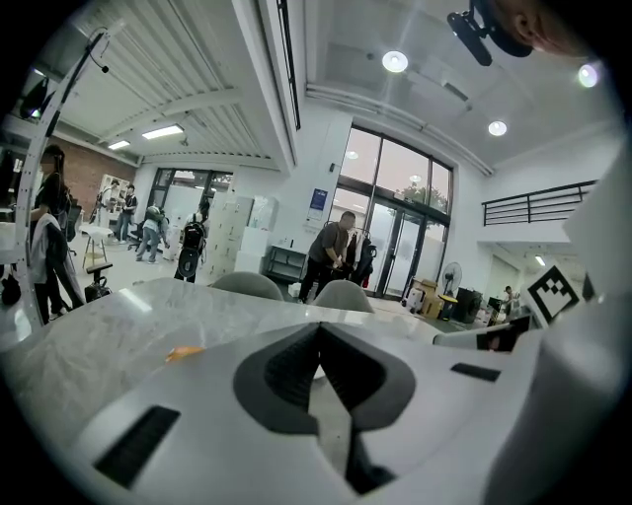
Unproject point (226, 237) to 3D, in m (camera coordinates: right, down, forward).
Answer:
(-1.777, -0.259, 2.678)

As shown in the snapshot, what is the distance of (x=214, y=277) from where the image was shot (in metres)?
2.675

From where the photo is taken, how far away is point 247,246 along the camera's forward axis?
2.636 m

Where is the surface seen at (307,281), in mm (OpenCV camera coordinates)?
(-141, 493, 2298)

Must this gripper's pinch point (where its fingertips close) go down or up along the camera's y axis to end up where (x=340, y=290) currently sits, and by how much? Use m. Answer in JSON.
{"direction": "down", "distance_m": 0.205}

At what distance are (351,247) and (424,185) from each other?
301.8 centimetres

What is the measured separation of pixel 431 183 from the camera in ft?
11.557

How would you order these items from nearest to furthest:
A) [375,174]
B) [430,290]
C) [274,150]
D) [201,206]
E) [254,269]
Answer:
[201,206] < [274,150] < [254,269] < [430,290] < [375,174]

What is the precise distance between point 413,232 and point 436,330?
3795mm

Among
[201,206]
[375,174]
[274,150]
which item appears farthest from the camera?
[375,174]

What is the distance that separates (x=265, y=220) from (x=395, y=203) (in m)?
3.216

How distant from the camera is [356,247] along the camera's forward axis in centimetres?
300.1

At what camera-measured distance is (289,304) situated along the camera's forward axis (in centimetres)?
53.4

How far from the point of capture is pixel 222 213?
2657 millimetres

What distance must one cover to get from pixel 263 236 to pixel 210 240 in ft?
3.840

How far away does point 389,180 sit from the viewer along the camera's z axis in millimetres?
3488

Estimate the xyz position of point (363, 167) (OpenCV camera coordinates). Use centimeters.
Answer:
(121.4, -214.2, 344.1)

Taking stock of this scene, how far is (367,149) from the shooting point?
3427 millimetres

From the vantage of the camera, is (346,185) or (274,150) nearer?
(274,150)

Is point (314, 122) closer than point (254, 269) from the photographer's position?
No

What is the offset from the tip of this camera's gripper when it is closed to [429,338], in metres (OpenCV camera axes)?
(0.427, 0.291, 0.334)

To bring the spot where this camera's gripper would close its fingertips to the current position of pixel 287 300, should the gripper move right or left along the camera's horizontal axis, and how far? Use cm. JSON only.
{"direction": "left", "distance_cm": 46.7}

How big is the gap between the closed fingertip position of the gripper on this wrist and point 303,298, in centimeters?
231.4

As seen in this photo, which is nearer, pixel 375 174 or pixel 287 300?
pixel 287 300

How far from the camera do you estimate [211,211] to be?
104.10 inches

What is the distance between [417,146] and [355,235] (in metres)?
3.506

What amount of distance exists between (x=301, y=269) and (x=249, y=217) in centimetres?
149.0
